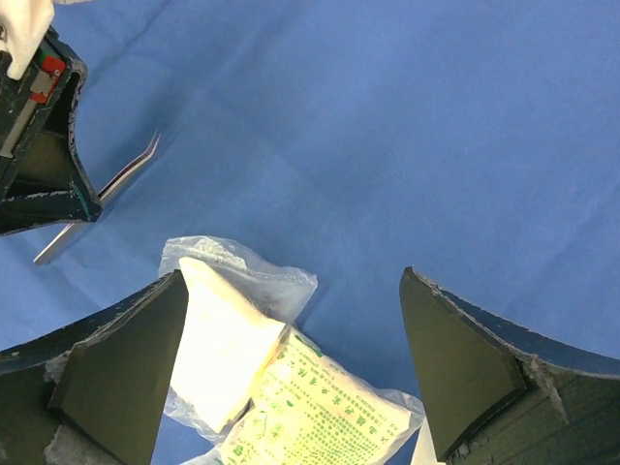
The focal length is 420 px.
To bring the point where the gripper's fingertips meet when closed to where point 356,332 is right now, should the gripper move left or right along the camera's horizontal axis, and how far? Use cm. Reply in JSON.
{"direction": "right", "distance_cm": 3.4}

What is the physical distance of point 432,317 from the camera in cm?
11.5

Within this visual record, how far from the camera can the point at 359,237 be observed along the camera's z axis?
10.48 inches

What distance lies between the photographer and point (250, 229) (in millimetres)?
271

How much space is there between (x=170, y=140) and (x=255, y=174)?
0.064m

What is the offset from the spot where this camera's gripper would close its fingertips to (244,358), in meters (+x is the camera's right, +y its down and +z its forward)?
(-0.030, 0.054, 0.085)

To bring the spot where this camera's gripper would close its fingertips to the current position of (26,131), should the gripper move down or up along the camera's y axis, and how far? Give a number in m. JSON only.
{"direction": "up", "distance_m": 0.060}

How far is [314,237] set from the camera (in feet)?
0.879

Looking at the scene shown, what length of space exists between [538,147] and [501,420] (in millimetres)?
237

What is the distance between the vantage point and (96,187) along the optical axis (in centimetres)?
28.1

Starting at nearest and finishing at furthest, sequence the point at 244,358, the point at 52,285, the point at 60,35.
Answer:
the point at 244,358
the point at 52,285
the point at 60,35

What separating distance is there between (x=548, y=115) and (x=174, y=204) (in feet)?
0.819

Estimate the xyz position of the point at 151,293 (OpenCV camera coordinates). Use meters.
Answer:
(-0.045, 0.017, 0.117)

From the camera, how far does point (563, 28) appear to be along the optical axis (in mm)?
280

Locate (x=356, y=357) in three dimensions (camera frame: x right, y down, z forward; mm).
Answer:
(28, 76, 254)

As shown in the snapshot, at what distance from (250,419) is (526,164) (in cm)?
22.7

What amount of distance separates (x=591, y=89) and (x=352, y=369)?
0.234m

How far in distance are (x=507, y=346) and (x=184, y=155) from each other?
0.246m

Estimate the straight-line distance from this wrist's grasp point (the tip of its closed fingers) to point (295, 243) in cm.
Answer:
11.9

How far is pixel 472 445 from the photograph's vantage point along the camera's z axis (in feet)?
0.296

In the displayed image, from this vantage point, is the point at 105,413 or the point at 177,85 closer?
the point at 105,413

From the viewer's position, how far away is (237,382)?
0.763 ft

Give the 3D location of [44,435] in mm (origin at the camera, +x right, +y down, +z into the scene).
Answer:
(-42, 32, 64)

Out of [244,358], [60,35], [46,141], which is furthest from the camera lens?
[60,35]

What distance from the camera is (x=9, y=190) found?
20.3cm

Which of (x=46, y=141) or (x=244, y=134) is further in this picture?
(x=244, y=134)

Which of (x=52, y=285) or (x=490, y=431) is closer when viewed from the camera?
(x=490, y=431)
